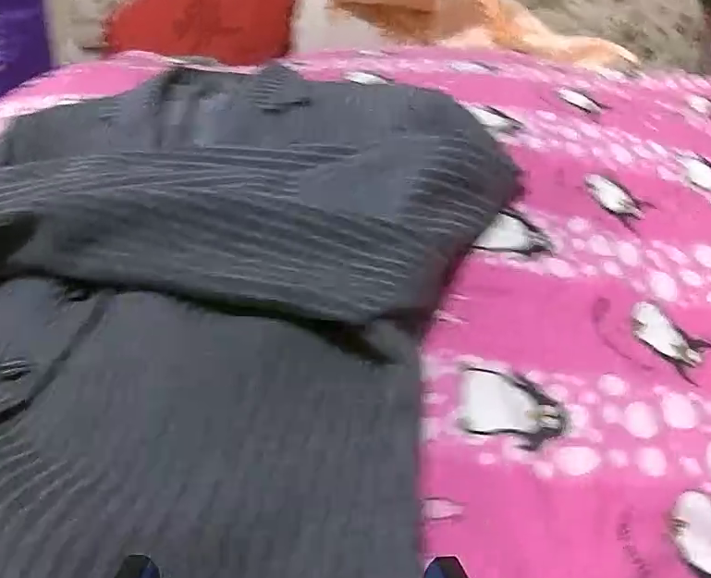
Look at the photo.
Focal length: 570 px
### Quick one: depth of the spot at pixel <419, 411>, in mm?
approximately 223mm

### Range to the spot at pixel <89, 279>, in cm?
approximately 28.6cm

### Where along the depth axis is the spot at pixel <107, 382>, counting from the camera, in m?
approximately 0.235m

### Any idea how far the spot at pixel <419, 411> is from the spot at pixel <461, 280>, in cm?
approximately 10.8cm

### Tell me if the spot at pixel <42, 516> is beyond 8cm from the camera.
yes

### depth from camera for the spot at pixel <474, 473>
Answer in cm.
approximately 21.0cm

